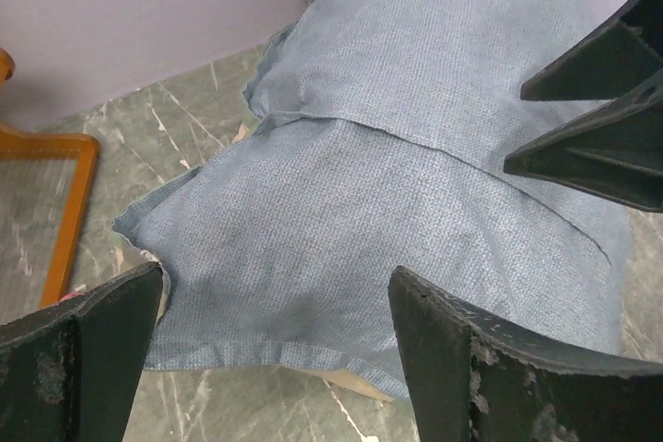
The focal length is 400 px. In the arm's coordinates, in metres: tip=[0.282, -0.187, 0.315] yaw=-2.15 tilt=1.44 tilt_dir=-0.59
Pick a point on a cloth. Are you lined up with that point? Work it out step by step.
Cloth: pixel (363, 188)
Spot straight below the gripper: (267, 395)
Gap right in the picture ≈ 0.060 m
Gap up in the picture ≈ 0.099 m
Picture right, in the arm's axes = (cos(yaw), sin(yaw)) = (cos(-2.15), sin(-2.15)) = (-0.547, -0.837)
Picture up, in the arm's axes = (-sin(yaw), cos(yaw)) = (0.837, -0.547)
Move = gap right × picture right + gap up × picture up = 0.060 × (-0.547, -0.837) + 0.099 × (0.837, -0.547) = (0.050, -0.104) m
New position = tip + move = (0.282, -0.187) + (0.050, -0.104) = (0.332, -0.291) m
Distance to move = √(0.050² + (-0.104)²) = 0.115 m
Lined up (within 0.02 m)? 0.115 ≥ 0.02, so no
